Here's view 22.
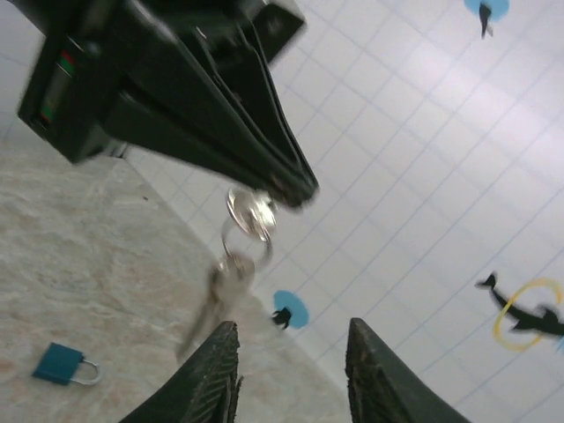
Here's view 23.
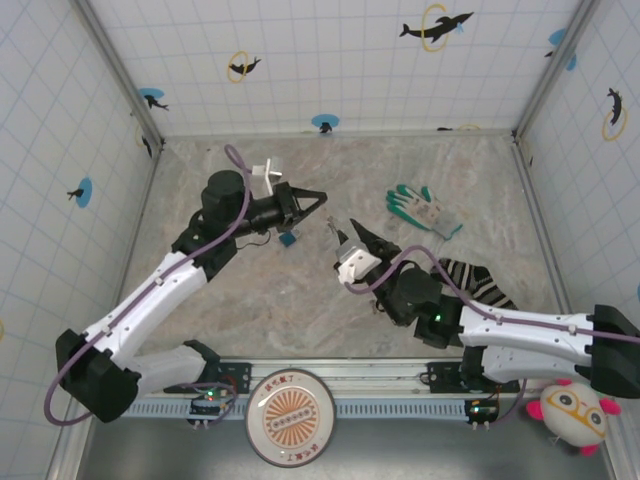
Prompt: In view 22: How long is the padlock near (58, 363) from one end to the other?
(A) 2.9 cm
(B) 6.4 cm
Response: B

